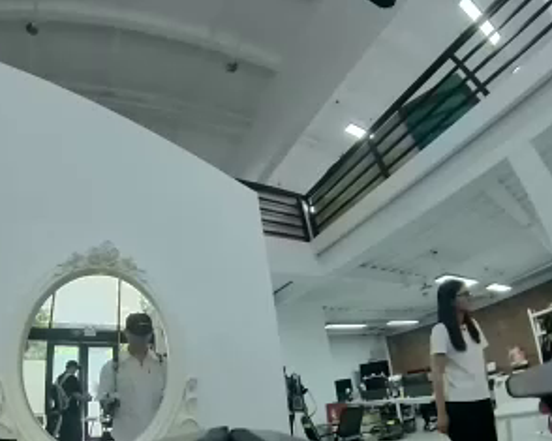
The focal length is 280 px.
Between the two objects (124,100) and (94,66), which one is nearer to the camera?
(94,66)

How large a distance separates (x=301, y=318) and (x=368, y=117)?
3619 millimetres

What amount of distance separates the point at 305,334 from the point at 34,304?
4511mm

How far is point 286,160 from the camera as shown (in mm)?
5430

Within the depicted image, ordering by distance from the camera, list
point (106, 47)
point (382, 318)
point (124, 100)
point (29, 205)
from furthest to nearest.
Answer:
point (382, 318), point (124, 100), point (106, 47), point (29, 205)

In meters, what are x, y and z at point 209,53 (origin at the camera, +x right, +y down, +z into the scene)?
(-0.990, -2.793, 4.415)

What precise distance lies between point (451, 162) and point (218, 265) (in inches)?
92.26

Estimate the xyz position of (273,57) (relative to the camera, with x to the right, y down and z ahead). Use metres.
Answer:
(0.021, -2.718, 4.585)

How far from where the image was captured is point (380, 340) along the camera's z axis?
544.0cm

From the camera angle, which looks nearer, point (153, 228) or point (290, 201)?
point (153, 228)

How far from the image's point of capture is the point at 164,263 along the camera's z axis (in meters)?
0.985

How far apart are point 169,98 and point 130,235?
471.9 centimetres

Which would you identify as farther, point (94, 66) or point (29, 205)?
point (94, 66)

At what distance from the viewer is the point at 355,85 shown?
4422 millimetres

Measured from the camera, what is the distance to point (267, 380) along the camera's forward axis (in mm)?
954

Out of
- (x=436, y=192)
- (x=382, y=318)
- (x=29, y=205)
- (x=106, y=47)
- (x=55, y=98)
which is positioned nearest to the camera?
(x=29, y=205)

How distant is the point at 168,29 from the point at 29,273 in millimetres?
4633

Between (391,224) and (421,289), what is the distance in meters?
2.844

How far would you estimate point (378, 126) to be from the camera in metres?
3.672

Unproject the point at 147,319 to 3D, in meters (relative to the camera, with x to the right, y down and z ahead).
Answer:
(-0.434, 0.329, 0.844)

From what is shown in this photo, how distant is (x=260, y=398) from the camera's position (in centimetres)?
89.4

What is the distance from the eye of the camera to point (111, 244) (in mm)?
848

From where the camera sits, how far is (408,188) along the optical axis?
282.1cm
